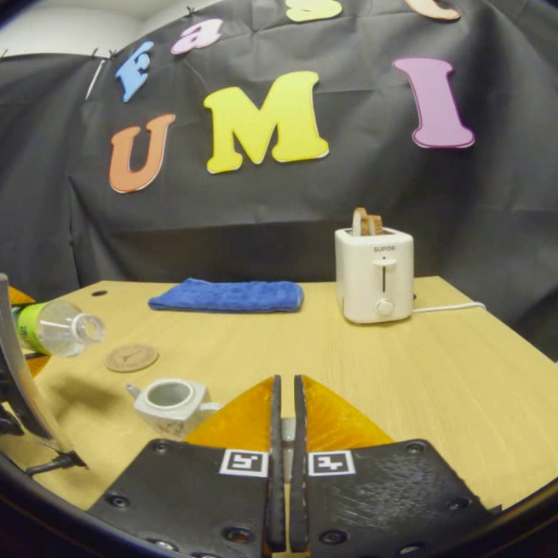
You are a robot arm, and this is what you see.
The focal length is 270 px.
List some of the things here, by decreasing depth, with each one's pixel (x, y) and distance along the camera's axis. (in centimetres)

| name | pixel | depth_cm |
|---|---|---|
| orange letter | [123, 180] | 81.4 |
| yellow letter | [288, 106] | 62.7 |
| blue towel | [191, 295] | 60.5 |
| pink letter | [440, 125] | 49.3 |
| white toaster | [374, 273] | 41.9 |
| round wooden coaster | [135, 357] | 34.5 |
| white mug | [174, 407] | 17.0 |

